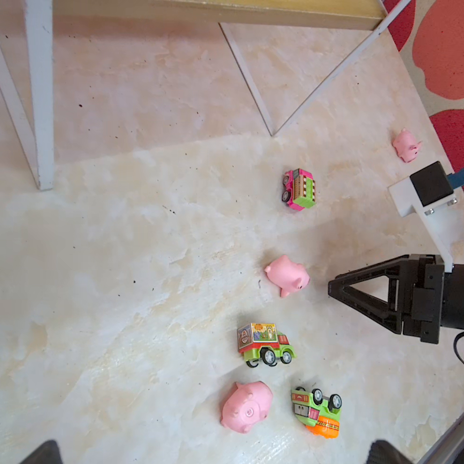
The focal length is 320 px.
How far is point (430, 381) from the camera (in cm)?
42.1
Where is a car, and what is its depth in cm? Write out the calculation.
Position in the image: (315, 408)
Edges: (293, 410), (339, 415)
Span in pixels = √((339 - 293)² + (415 - 410)²) = 46 px
Physical span ≈ 4.6 cm
Depth = focal length · physical span / span in pixels = 320 · 4.6 / 46 = 32.0 cm
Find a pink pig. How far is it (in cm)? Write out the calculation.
Position in the image: (287, 274)
Edges: (277, 259), (298, 290)
Span in pixels = √((298 - 277)² + (290 - 259)²) = 37 px
Physical span ≈ 4.0 cm
Depth = focal length · physical span / span in pixels = 320 · 4.0 / 37 = 34.6 cm
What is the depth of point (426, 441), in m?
0.390
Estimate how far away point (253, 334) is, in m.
0.295
